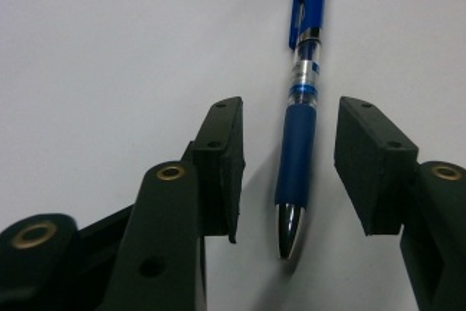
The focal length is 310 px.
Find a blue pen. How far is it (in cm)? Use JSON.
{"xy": [308, 0], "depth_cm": 14.8}
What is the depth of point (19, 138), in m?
0.129
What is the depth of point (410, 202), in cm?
7.1
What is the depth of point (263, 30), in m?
0.153
